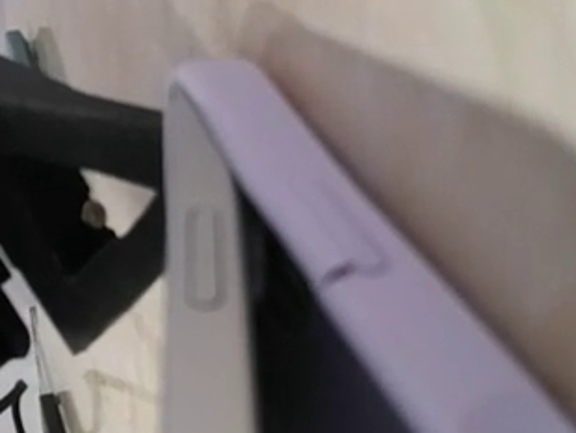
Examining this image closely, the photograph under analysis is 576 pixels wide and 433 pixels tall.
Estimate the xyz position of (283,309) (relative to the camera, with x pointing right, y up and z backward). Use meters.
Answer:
(0.000, -0.010, -0.104)

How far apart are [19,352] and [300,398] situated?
0.135 meters

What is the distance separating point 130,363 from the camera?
29.0 centimetres

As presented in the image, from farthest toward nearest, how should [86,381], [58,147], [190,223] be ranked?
[86,381] > [58,147] > [190,223]

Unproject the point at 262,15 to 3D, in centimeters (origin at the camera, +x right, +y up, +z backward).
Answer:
(-0.3, 2.8, -13.3)

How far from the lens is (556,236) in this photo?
2.94 inches

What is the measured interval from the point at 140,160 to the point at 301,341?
68 mm

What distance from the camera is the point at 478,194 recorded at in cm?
8.5

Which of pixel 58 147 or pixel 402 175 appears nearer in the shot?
pixel 402 175

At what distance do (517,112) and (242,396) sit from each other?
0.106ft

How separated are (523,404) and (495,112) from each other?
0.025 m

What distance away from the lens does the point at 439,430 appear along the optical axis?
0.071 meters

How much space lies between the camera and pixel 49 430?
0.577 meters

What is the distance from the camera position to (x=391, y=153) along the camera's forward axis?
101mm

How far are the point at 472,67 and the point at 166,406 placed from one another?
0.129ft

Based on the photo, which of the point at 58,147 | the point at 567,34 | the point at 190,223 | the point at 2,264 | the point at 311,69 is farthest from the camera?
the point at 2,264

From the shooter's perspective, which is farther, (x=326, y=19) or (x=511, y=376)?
(x=326, y=19)

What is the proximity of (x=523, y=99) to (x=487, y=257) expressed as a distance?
0.016m

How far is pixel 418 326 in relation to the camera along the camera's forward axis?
81mm

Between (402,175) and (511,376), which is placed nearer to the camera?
(511,376)

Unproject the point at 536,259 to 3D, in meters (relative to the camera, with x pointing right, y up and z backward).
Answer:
(0.021, -0.004, -0.078)

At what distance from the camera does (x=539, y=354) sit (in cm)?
7.9

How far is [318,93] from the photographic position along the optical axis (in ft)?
0.386
